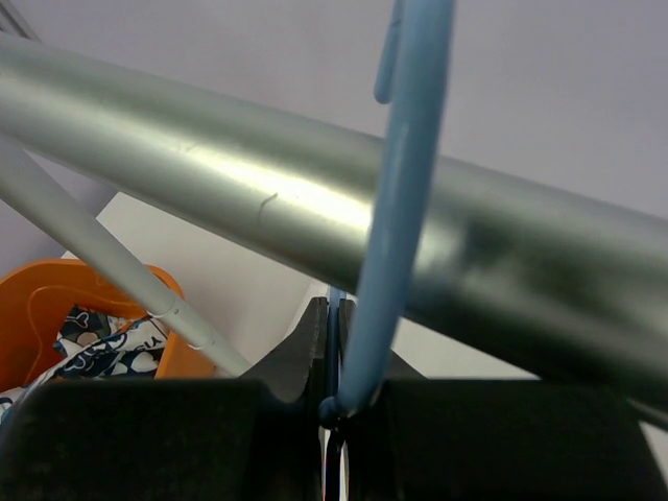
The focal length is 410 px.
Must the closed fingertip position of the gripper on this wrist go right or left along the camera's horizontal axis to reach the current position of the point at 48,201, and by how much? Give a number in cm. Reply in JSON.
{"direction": "left", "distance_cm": 12.3}

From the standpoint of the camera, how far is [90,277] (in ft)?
1.745

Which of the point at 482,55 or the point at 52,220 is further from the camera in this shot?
the point at 482,55

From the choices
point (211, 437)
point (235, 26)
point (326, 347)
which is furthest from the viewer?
point (235, 26)

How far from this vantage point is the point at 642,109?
297 mm

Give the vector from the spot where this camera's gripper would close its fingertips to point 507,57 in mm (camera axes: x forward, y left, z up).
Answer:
(162, -132, 171)

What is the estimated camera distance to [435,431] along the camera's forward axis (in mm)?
31

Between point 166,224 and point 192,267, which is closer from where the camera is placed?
point 192,267

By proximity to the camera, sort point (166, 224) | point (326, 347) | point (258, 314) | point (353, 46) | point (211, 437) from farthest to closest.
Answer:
point (166, 224) → point (258, 314) → point (353, 46) → point (326, 347) → point (211, 437)

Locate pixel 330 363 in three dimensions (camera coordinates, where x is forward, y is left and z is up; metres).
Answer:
(0.088, 0.002, -0.024)

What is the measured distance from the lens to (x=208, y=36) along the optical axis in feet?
1.414

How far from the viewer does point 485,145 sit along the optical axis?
38.9 cm

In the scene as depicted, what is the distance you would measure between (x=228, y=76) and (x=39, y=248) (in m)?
0.521

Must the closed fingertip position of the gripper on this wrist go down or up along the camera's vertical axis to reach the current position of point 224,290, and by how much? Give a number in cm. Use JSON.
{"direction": "down", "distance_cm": 3.7}

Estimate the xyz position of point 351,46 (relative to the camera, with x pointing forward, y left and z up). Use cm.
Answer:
(36.4, -1.2, 18.7)

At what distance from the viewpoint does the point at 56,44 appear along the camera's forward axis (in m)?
0.583

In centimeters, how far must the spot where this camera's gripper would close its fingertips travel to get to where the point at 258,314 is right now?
48.7

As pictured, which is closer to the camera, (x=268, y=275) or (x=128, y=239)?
(x=268, y=275)

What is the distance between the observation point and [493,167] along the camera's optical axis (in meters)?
0.407

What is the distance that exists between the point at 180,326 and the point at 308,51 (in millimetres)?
278

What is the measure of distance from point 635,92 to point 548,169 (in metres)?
0.097

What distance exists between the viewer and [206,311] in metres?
0.629

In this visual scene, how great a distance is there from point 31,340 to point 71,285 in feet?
0.309

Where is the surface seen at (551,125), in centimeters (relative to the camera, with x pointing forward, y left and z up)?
(34.0, -17.9, 10.8)

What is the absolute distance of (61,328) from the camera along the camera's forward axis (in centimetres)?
58.7

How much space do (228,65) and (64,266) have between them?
0.325 m

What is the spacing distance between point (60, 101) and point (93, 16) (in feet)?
1.812
